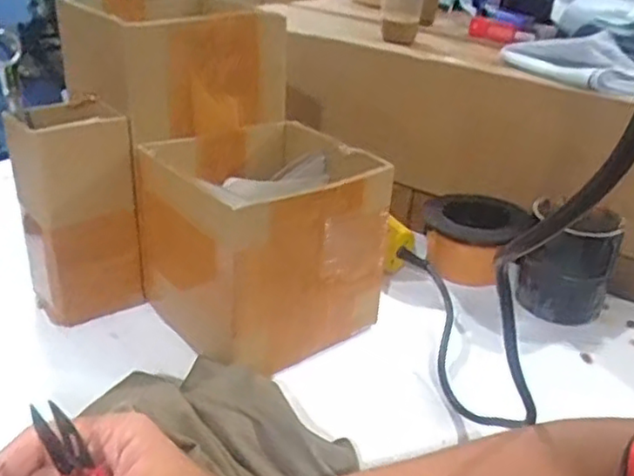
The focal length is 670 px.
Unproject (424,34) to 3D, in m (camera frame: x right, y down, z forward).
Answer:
(0.136, -0.257, 0.839)

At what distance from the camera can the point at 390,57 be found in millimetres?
790

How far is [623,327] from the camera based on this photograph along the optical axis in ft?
1.989

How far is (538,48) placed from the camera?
0.729 meters

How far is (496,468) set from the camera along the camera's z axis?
0.363 m

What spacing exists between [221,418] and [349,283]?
160 mm

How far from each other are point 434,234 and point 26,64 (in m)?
0.812

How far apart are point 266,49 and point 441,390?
0.331m

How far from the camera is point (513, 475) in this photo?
1.192ft

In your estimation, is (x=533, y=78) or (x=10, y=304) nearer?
(x=10, y=304)

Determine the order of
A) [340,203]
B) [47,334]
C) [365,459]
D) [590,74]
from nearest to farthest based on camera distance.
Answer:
[365,459] < [340,203] < [47,334] < [590,74]

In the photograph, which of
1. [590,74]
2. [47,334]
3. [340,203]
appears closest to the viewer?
[340,203]

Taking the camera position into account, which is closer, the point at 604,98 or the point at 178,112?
the point at 178,112

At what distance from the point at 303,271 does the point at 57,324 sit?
0.727 feet

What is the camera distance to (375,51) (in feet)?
2.612

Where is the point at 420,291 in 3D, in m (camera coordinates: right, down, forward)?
(0.101, 0.052, 0.646)

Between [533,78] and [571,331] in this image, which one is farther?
[533,78]

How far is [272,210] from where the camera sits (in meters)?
0.476

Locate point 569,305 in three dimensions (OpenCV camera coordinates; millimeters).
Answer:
(241, 64, 629)

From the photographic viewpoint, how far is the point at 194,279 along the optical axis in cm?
54.1

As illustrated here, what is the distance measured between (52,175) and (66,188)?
1.5 centimetres

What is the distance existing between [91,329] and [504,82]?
49.3cm

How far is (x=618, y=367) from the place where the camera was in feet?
1.850
